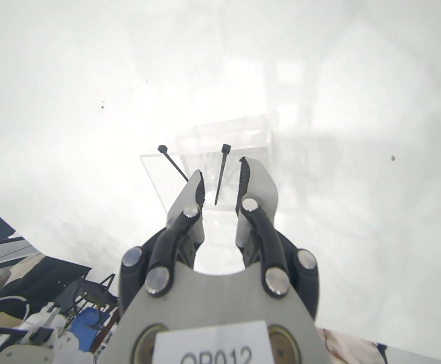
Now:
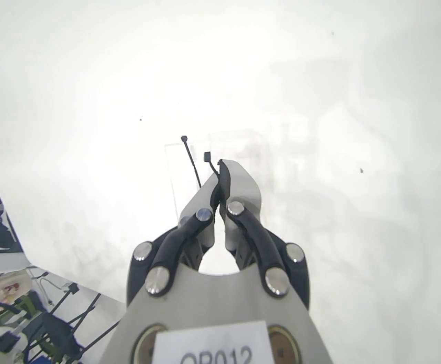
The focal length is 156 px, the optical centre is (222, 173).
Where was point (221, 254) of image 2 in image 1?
[226, 245]
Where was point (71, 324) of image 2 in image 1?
[103, 284]
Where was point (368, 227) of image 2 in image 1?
[387, 219]
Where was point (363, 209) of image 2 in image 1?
[385, 202]
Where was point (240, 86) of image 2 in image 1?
[229, 49]
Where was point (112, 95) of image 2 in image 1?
[54, 76]
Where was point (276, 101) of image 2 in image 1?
[283, 71]
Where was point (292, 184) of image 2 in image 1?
[303, 178]
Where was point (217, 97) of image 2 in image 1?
[198, 69]
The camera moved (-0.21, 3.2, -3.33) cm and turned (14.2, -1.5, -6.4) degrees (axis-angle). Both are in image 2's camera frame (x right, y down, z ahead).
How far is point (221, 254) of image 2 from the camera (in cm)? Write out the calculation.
Match in image 1: (226, 245)
Lens distortion: small
Corrected for the turn = (226, 245) rotated by (-14.2, 1.5, 6.4) degrees = (219, 299)
Shift in y = 299 - 254 = 45 px
Pixels from centre = 299 - 173 = 126 px
Depth = (focal length * move down - pixels from centre * move ahead) / shift = (156 * 3.2 - 126 * (-3.33)) / 45 = (499.2 - (-419.58)) / 45 = 918.78 / 45 = 20.4 cm
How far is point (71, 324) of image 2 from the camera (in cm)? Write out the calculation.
Match in image 1: (103, 284)
Lens distortion: too large to triangulate
Depth by eye ≈ 170.3 cm
